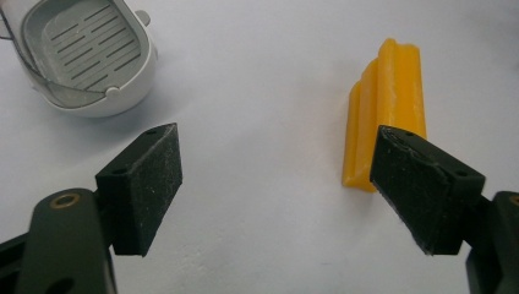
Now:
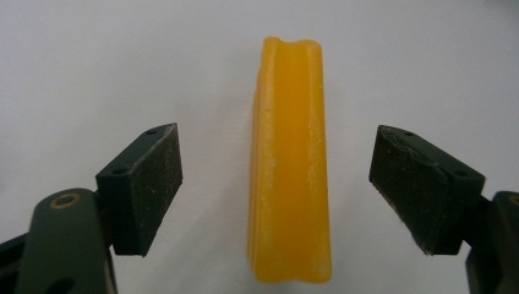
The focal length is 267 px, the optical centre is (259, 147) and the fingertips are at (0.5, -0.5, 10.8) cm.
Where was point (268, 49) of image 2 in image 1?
[388, 47]
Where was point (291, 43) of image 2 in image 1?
[402, 45]
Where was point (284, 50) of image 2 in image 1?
[398, 48]
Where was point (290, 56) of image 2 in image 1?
[401, 52]
